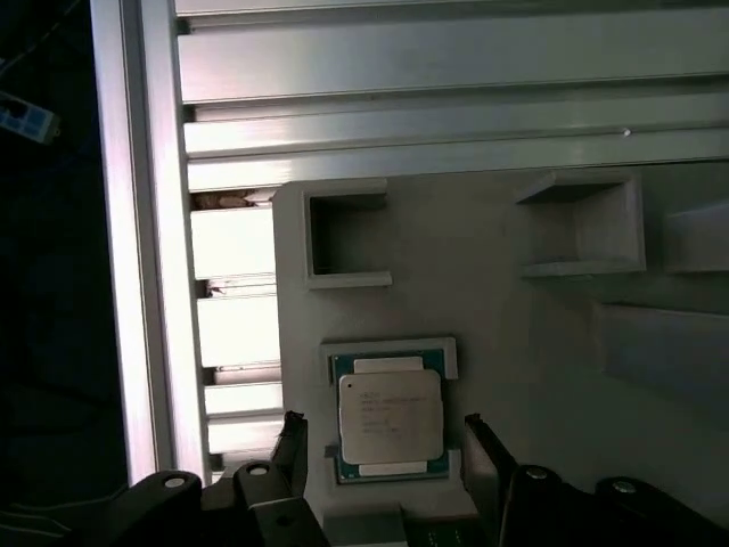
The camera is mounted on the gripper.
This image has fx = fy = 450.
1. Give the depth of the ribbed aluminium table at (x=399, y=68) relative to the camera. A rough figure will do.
Approximately 205 mm.
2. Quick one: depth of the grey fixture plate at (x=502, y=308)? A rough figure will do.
That's 201 mm.
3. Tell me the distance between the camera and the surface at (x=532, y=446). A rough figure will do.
The depth is 203 mm.
